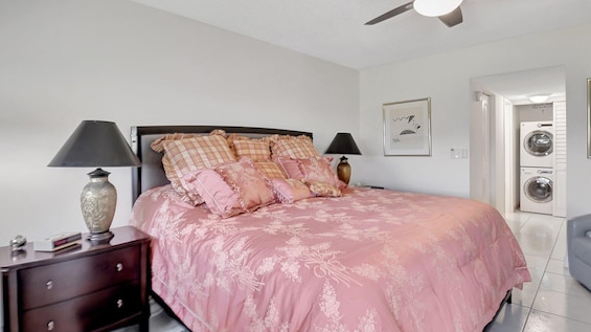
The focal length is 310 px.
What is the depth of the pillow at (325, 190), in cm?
252.9
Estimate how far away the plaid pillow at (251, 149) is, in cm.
274.0
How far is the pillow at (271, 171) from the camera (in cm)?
255.9
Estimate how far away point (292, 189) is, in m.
2.326
